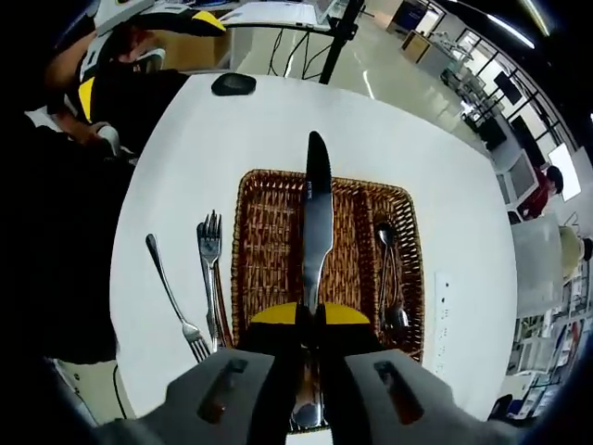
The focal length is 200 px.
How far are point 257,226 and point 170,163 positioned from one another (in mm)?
193

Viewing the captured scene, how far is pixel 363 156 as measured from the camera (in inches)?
14.05

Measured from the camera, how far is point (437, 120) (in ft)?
7.412

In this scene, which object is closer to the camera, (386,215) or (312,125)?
(386,215)

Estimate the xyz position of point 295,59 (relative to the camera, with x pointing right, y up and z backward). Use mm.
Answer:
(-145, 1932, -1847)

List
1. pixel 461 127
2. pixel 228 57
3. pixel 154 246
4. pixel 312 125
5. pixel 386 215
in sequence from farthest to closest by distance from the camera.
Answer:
1. pixel 461 127
2. pixel 228 57
3. pixel 312 125
4. pixel 386 215
5. pixel 154 246

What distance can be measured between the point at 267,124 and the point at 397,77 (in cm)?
339.8

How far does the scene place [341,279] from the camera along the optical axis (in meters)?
0.260

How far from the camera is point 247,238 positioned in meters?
0.252

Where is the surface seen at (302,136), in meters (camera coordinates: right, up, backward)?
(-0.008, 0.146, -0.340)

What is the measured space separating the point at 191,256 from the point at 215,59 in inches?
78.97

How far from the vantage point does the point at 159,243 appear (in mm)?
220

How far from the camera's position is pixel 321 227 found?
0.132 m

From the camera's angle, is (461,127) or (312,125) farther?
(461,127)

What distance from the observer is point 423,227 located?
337 mm

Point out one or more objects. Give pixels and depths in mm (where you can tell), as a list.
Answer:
- black computer mouse (233, 83): 324 mm
- table knife (316, 213): 136 mm
- spoon (399, 318): 240 mm
- single fork (171, 292): 203 mm
- brown wicker tray (243, 278)

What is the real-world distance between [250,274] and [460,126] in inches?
162.09

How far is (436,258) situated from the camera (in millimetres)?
322
